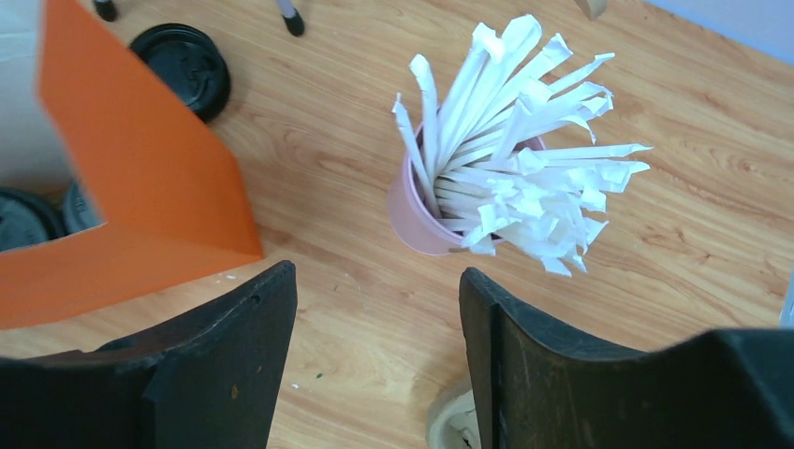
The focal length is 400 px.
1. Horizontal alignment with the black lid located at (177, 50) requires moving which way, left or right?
left
